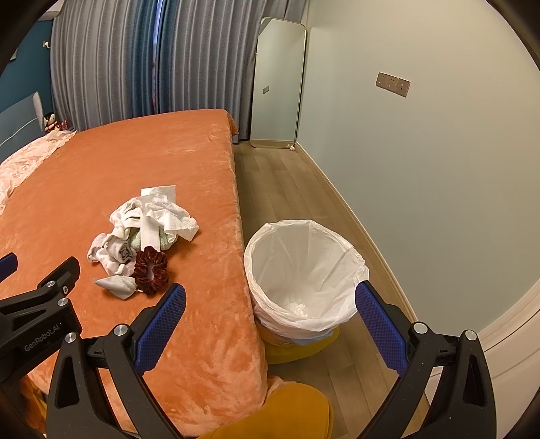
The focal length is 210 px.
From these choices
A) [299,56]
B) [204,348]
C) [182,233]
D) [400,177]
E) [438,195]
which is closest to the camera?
[204,348]

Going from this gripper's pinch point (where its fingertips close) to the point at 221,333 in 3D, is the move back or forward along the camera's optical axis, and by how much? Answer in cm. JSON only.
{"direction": "forward", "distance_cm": 17.2}

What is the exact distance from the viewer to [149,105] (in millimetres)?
1499

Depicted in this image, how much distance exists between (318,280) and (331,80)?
4.932ft

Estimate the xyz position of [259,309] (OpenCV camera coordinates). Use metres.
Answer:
(-0.020, 0.139, 0.334)

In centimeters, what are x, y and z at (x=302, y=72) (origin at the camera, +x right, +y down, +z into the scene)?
(30.9, -154.4, 166.2)

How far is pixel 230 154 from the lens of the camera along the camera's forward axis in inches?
32.41

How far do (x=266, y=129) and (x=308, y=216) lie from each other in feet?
3.830

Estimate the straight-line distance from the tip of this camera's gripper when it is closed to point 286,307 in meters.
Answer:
0.442

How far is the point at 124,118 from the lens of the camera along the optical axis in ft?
4.903

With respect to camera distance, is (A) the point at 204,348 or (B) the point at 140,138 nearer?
(A) the point at 204,348

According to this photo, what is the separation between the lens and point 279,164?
178.6cm

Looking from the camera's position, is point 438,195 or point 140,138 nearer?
point 438,195

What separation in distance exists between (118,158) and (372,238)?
54.20 inches

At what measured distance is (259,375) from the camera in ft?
0.880

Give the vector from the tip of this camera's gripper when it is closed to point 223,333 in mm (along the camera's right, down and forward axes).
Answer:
(-78, 137, 173)

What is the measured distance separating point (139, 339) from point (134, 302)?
0.330 m

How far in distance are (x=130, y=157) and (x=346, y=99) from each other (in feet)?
4.358

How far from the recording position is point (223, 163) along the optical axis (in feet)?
2.383

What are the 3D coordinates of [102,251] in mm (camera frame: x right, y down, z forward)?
(-360, 52, 338)

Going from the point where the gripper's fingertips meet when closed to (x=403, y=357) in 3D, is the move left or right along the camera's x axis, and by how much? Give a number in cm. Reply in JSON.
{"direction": "right", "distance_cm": 5.0}

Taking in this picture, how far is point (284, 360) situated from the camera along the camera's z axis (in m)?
0.559

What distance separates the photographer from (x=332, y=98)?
1310mm

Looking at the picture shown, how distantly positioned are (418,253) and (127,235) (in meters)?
1.066

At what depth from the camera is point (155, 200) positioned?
37.9 centimetres

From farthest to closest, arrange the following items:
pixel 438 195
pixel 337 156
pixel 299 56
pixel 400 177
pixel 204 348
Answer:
pixel 299 56
pixel 337 156
pixel 400 177
pixel 438 195
pixel 204 348

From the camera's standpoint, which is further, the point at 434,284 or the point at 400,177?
the point at 400,177
